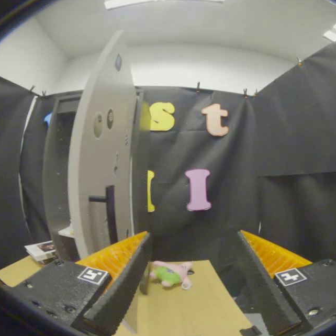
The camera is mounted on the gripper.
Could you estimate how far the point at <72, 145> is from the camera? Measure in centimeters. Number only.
19.7
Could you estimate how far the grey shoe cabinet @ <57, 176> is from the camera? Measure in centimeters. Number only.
62.0
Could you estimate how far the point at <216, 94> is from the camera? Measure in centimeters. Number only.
111.1
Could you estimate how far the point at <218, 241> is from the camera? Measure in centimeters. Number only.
105.1
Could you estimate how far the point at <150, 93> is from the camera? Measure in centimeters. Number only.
115.5
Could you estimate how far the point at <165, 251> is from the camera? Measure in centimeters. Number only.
106.1
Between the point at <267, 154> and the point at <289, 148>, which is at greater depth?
point at <267, 154>
